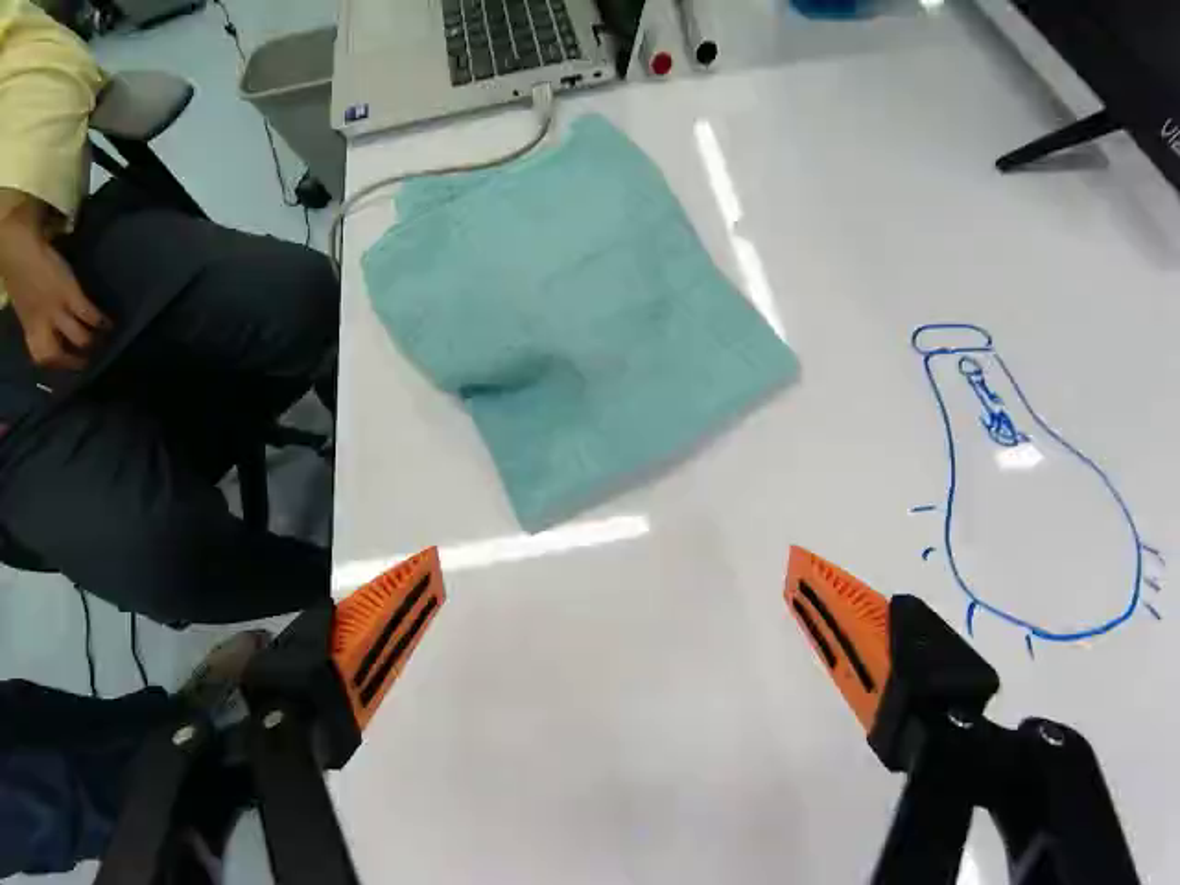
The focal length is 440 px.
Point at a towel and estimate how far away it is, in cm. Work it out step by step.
Position in the image: (581, 305)
Opposite edges: (445, 390), (688, 220)
Span in the image = sqrt((688 - 445)^2 + (390 - 220)^2) = 297 px
True span: about 17.3 cm
Distance from the camera = focal length * true span / span in the image = 440 * 17.3 / 297 = 25.6 cm
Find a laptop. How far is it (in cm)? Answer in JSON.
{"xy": [480, 48], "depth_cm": 34.9}
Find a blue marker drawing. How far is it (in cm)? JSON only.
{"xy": [1042, 496], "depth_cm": 21.4}
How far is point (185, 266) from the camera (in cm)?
49.4
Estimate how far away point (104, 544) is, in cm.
43.6
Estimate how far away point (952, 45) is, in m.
0.334
